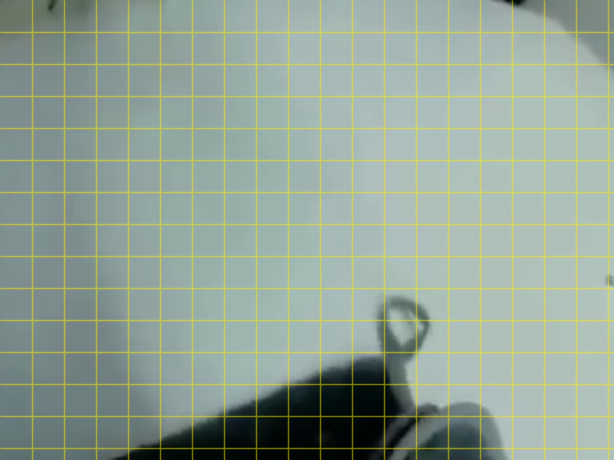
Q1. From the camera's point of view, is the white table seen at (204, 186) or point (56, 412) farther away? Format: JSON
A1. {"value": "white table seen at (204, 186)"}

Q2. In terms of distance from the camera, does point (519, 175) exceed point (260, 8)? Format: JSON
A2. {"value": false}

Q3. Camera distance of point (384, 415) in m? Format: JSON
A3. {"value_m": 0.151}

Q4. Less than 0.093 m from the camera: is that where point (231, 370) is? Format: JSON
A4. {"value": false}

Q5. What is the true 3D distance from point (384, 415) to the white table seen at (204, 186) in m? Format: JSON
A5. {"value_m": 0.147}

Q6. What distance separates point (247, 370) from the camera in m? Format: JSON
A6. {"value_m": 0.160}

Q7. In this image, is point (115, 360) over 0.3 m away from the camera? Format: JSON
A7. {"value": false}

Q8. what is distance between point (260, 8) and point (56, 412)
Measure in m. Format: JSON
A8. {"value_m": 0.361}

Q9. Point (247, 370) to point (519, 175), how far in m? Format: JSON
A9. {"value_m": 0.247}

